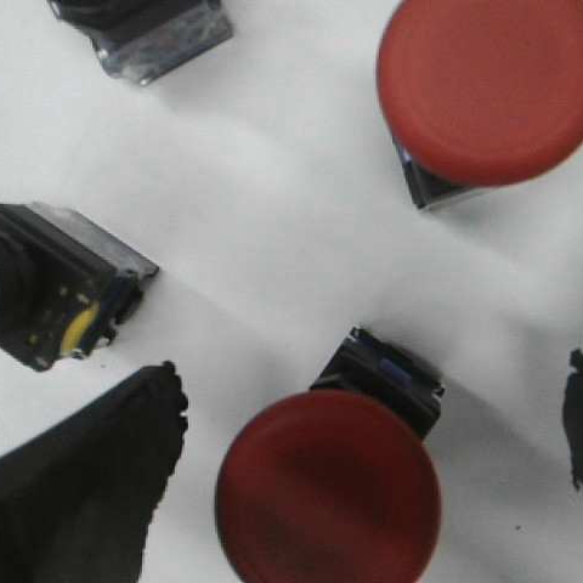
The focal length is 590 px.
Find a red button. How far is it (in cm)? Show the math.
Location: (328, 487)
Edge pixels: (216, 485), (439, 485)
Size in pixels = 439 - 216 = 223 px
True size ≈ 3.8 cm
Distance from the camera = focal length · true size / size in pixels = 590 · 3.8 / 223 = 10.1 cm
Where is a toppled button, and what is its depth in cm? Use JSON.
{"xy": [58, 299], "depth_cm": 14.2}
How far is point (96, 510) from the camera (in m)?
0.081
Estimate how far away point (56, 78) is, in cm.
18.2
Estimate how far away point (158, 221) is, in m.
0.179
